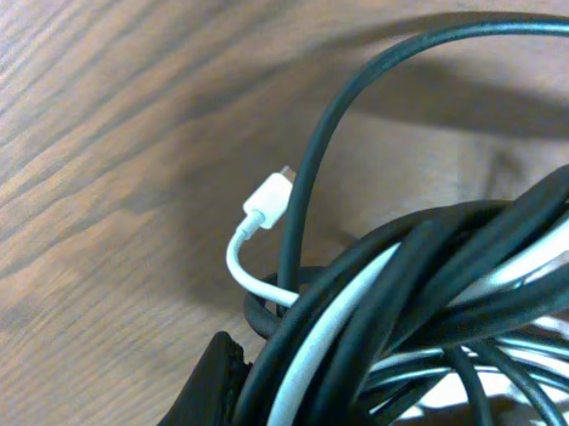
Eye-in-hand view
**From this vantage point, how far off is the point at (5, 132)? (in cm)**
Around 15.7cm

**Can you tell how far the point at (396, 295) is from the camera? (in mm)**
Around 68mm

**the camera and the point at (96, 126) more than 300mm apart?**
No

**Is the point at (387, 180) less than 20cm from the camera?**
Yes

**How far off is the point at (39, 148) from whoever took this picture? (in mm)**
Around 154mm

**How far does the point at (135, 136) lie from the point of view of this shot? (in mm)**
Around 145mm

